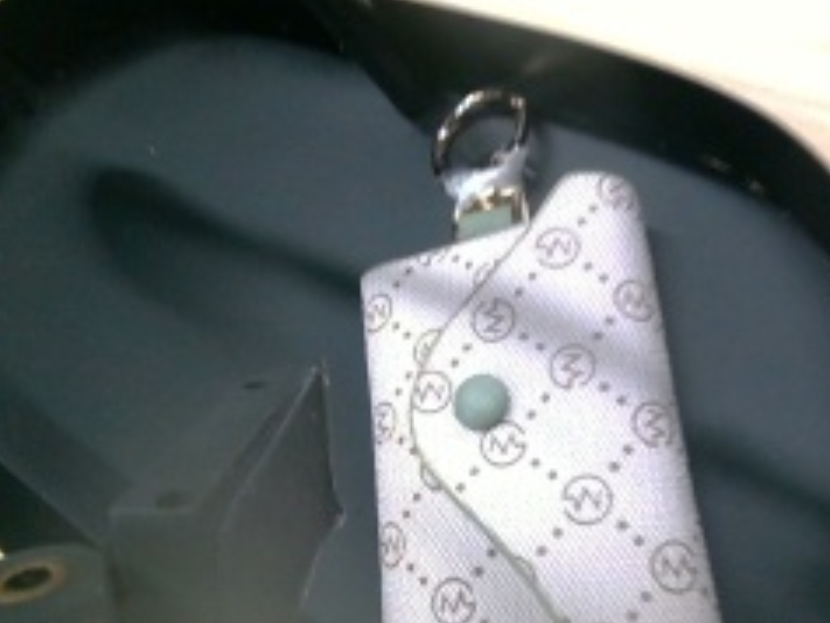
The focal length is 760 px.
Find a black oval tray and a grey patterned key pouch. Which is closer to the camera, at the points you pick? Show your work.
Black oval tray: pixel (12, 292), depth ≈ 23.1 cm
Grey patterned key pouch: pixel (537, 467), depth ≈ 13.6 cm
Comparison: 13.6 < 23.1
Answer: grey patterned key pouch
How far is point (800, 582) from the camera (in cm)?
14.0
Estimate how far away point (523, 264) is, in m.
0.15
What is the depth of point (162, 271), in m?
0.21
